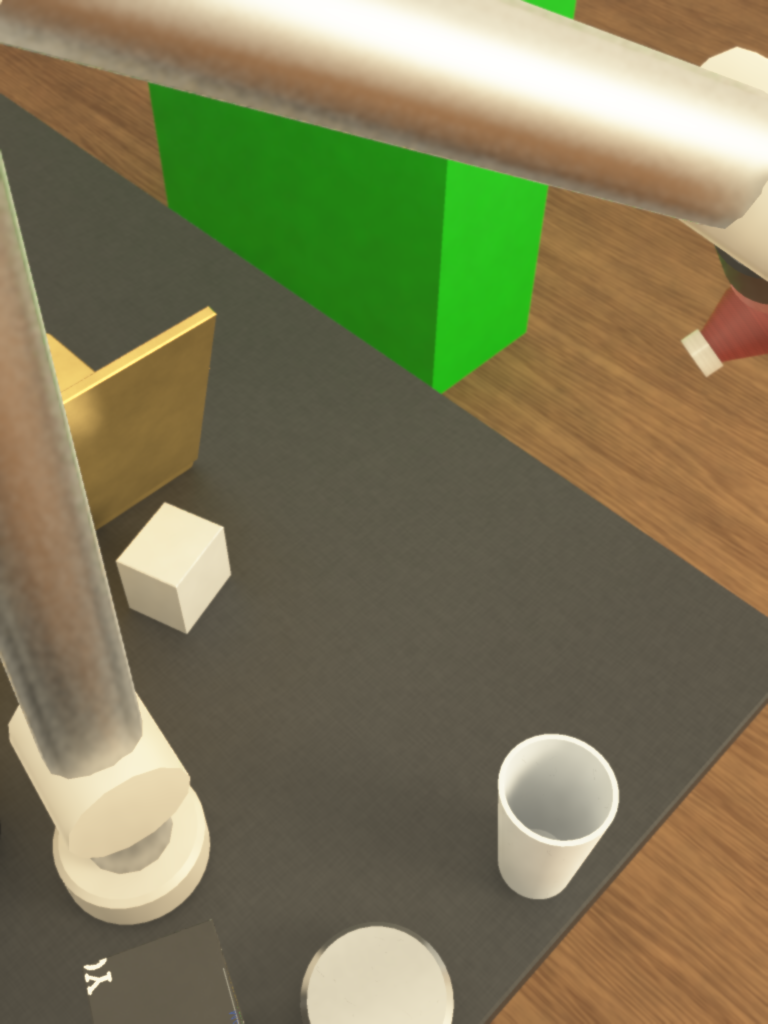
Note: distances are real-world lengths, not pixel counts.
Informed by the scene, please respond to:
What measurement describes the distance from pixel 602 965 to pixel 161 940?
89.6cm

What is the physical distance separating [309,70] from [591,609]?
1.854 feet

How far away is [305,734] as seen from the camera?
73.9cm

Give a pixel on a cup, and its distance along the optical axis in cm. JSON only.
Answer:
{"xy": [551, 807], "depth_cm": 67.3}

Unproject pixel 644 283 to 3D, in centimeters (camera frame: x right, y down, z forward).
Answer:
(48.8, -42.8, 203.9)

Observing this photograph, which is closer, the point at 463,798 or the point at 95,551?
the point at 95,551

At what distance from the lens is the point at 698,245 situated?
211.6cm

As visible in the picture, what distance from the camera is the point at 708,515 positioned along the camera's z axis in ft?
5.520

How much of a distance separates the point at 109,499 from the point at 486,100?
55.4cm

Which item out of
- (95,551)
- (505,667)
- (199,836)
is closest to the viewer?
(95,551)

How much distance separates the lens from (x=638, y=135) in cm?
37.0

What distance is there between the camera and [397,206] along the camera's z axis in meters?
1.607

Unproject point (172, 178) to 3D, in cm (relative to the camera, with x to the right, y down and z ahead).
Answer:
(-39.6, -62.5, 203.9)

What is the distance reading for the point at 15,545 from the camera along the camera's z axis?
40.5cm

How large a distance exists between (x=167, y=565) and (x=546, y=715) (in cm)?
28.2

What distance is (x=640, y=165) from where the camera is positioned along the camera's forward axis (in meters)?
0.379

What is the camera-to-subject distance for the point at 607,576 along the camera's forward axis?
828mm

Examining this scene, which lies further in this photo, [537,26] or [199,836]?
[199,836]
